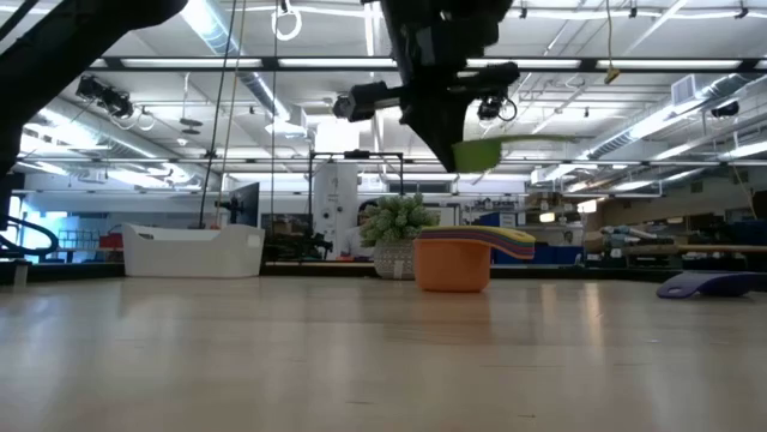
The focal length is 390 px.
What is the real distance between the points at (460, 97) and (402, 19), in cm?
9.6
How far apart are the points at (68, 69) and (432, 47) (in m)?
0.365
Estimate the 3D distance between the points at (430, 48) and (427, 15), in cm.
6.9
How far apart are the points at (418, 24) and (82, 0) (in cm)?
32.6
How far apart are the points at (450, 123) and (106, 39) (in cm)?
36.5
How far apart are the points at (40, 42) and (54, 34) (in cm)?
1.5
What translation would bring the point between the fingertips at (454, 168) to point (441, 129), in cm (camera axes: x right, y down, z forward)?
-1.5, -3.8, -1.2
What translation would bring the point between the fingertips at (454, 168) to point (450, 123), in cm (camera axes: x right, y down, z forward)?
-0.5, -4.7, -0.1
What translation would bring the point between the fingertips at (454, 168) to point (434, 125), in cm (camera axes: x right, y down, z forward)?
-2.3, -4.1, -1.5
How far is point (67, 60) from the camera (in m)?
0.388
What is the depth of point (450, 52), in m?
0.329
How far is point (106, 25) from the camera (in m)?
0.392
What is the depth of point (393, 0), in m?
0.388
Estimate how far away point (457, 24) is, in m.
0.325
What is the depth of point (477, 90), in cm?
38.5
